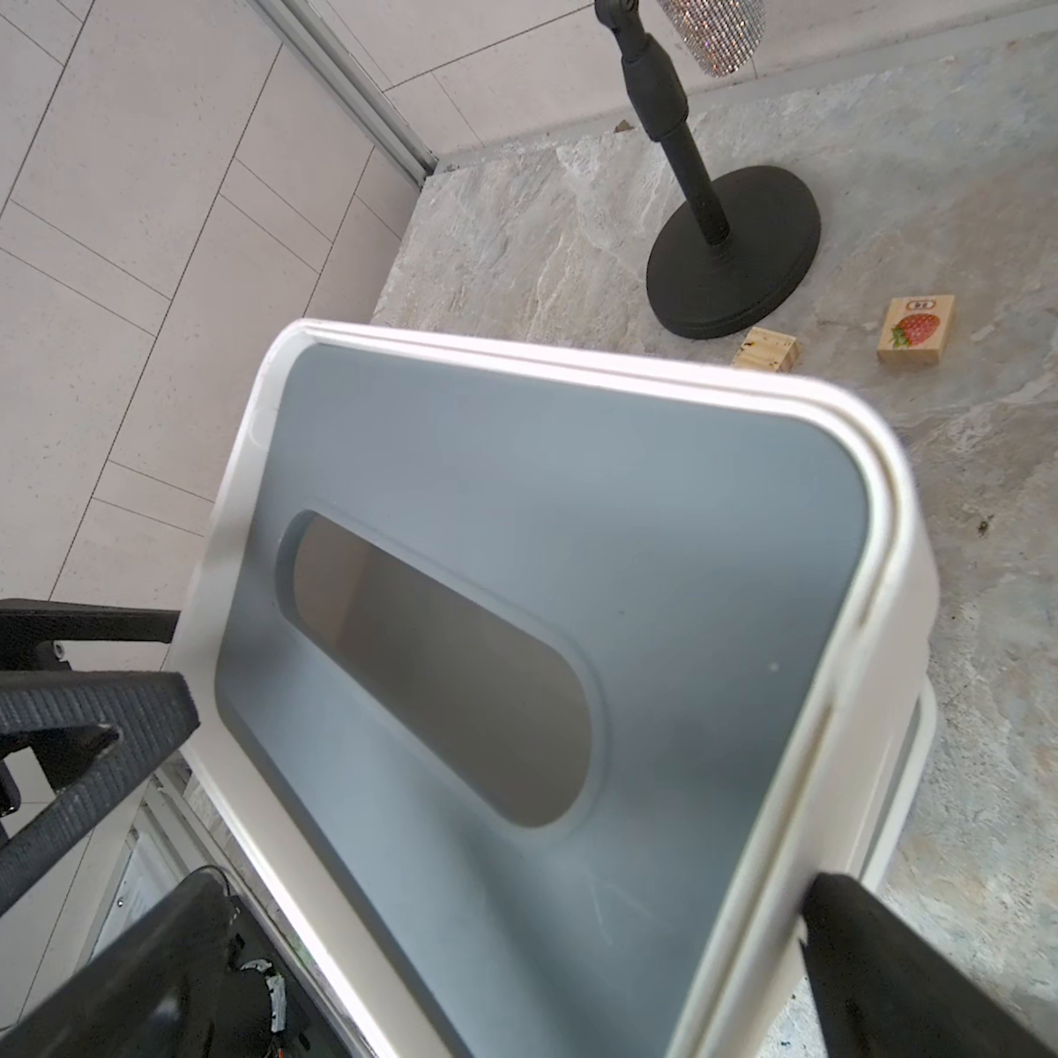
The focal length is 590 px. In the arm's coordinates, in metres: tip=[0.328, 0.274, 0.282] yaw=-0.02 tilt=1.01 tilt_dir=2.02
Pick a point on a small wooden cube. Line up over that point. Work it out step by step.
Small wooden cube: pixel (921, 317)
Going straight down, the gripper lands at: (589, 889)
Offset right in the picture ≈ 0.094 m
Offset up in the picture ≈ 0.250 m
Picture right, in the arm's axes = (cos(yaw), sin(yaw)) = (cos(-0.02), sin(-0.02)) = (1.000, -0.020)
Picture up, in the arm's axes = (-sin(yaw), cos(yaw)) = (0.020, 1.000)
Move = offset right × picture right + offset up × picture up = 0.094 × (1.000, -0.020) + 0.250 × (0.020, 1.000) = (0.099, 0.248) m
Goal = tip + move = (0.328, 0.274) + (0.099, 0.248) = (0.427, 0.522) m
Distance to move = √(0.099² + 0.248²) = 0.267 m
Lined up to begin with (within 0.02 m)? 0.267 ≥ 0.02, so no
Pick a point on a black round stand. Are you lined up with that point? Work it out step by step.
Black round stand: pixel (715, 288)
Going straight down, the gripper lands at: (589, 889)
Offset right in the picture ≈ -0.008 m, ignoring height (the point only appears right of the landing spot because of the viewpoint)
Offset up in the picture ≈ 0.327 m
Picture right, in the arm's axes = (cos(yaw), sin(yaw)) = (cos(-0.02), sin(-0.02)) = (1.000, -0.020)
Picture up, in the arm's axes = (-sin(yaw), cos(yaw)) = (0.020, 1.000)
Move = offset right × picture right + offset up × picture up = -0.008 × (1.000, -0.020) + 0.327 × (0.020, 1.000) = (-0.001, 0.327) m
Goal = tip + move = (0.328, 0.274) + (-0.001, 0.327) = (0.327, 0.601) m
Distance to move = √((-0.001)² + 0.327²) = 0.327 m
Lined up (within 0.02 m)? 0.327 ≥ 0.02, so no
